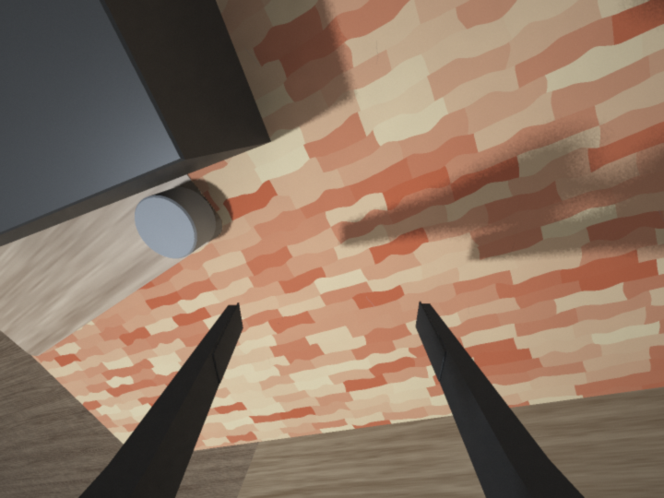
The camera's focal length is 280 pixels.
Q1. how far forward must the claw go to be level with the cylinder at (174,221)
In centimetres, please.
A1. around 5.1cm

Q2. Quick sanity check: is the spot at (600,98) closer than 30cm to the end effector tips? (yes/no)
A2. yes

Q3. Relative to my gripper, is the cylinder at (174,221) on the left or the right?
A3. left

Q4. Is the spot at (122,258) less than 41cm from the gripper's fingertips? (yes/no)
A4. yes

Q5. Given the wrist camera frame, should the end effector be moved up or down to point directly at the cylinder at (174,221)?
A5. up

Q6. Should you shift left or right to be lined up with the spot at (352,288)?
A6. right

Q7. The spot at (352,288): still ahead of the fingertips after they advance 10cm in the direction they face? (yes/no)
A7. no

